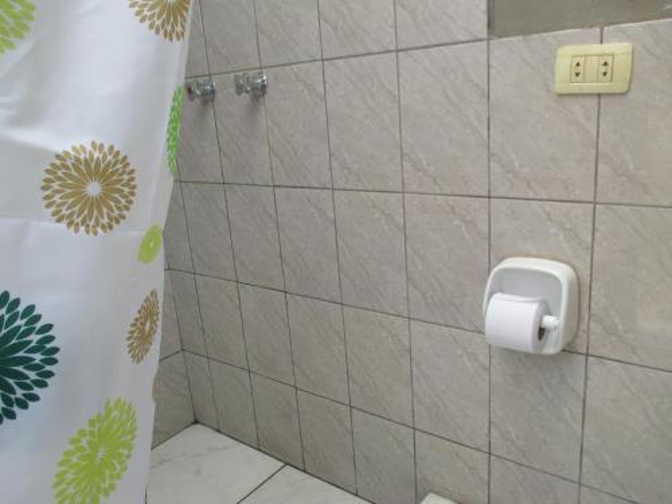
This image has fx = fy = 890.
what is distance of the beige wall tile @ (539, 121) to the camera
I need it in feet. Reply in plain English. 4.8 ft.
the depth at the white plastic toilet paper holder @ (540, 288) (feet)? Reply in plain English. Around 4.9 ft.
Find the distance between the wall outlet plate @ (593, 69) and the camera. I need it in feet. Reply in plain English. I'd estimate 4.5 ft.
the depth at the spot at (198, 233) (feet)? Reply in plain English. Maybe 6.8 ft.
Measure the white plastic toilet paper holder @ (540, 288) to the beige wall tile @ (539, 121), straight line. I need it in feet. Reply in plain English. 0.9 ft or so.
